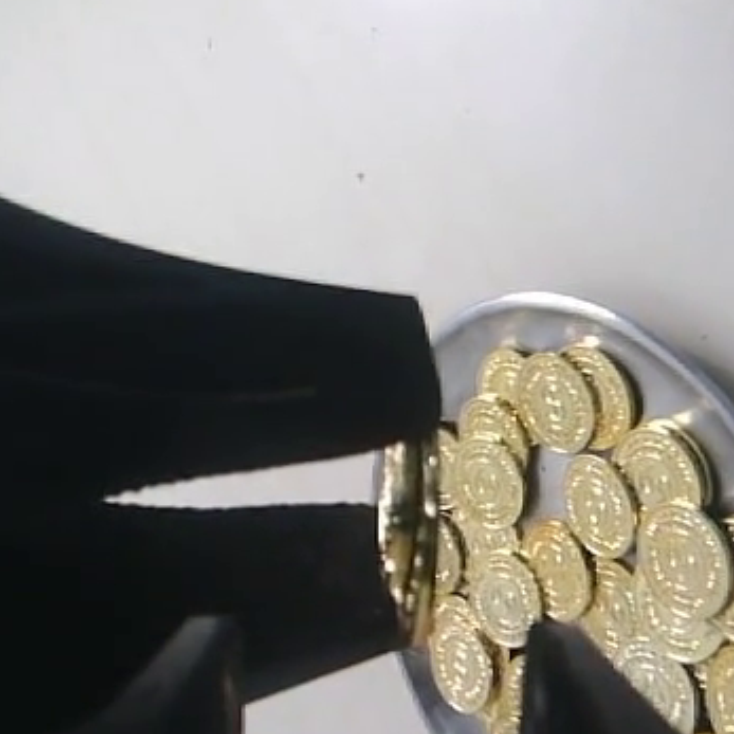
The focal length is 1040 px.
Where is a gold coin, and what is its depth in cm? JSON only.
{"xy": [599, 498], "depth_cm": 32.2}
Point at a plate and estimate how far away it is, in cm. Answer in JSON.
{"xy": [534, 322], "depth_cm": 33.1}
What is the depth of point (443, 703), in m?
0.401
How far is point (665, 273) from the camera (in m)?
0.295
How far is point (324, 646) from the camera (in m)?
0.192
